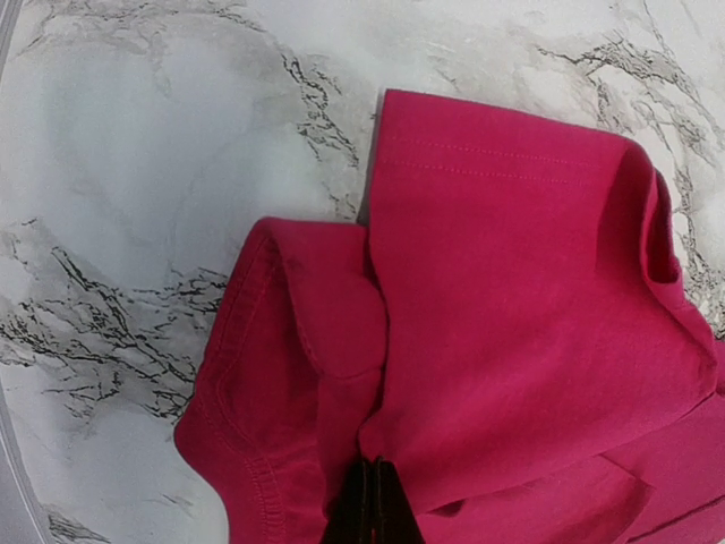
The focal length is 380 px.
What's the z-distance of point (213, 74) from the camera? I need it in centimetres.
Roughly 10.1 cm from the viewpoint.

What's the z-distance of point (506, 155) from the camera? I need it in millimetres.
It's 119 mm away.

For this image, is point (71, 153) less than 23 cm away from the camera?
Yes.

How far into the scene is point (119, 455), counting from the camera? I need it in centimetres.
12.6 cm or so.

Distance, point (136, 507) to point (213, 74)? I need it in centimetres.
approx 18.4 cm

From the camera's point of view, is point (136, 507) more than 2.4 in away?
Yes.

